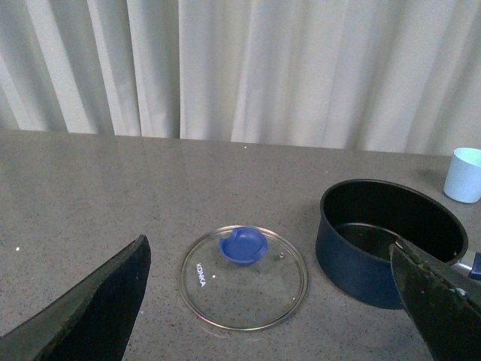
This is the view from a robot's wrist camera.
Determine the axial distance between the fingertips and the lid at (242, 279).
approx. 197 mm
